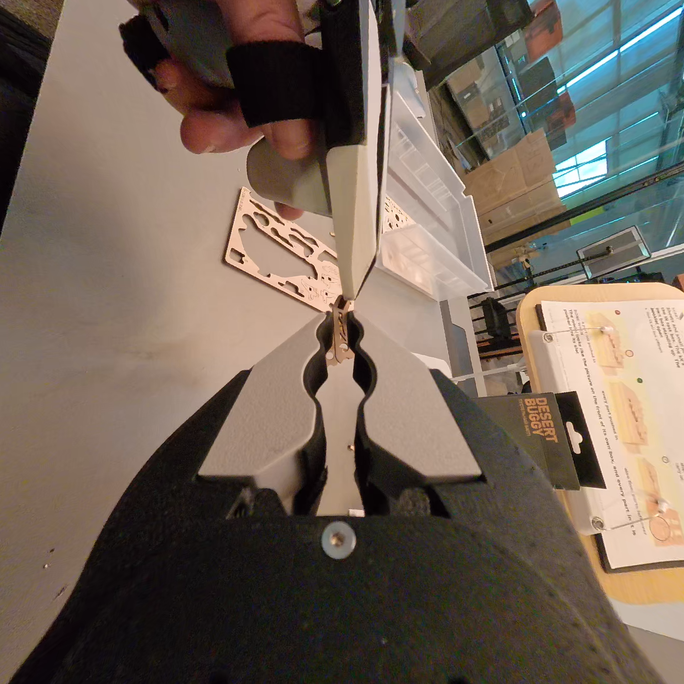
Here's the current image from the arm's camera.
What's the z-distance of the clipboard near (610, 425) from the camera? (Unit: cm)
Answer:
approximately 32.2 centimeters
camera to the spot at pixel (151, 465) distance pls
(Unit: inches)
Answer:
approximately 2.6 inches
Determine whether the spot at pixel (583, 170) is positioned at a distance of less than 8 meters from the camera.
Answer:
yes
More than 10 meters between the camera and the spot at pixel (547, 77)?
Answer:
no
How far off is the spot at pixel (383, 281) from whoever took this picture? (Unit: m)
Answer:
approximately 0.442 meters
